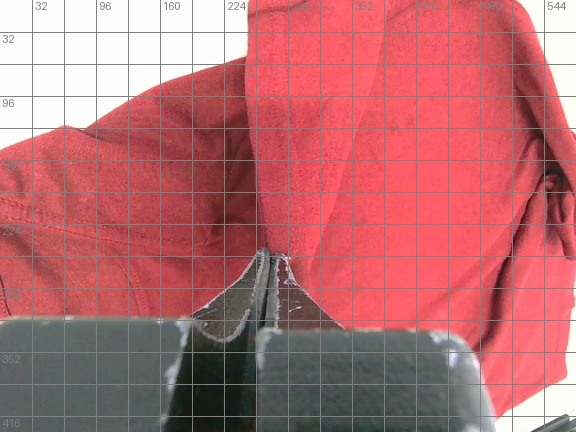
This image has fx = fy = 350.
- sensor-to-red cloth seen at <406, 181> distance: 283 mm
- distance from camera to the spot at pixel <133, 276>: 211 mm
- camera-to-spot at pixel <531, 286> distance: 395 mm
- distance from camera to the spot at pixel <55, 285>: 195 mm
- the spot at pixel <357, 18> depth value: 206 mm
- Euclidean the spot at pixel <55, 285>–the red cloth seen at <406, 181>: 252 mm
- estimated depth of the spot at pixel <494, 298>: 363 mm
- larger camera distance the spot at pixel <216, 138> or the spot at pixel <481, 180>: The spot at pixel <481, 180>
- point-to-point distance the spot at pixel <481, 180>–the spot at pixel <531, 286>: 168 mm
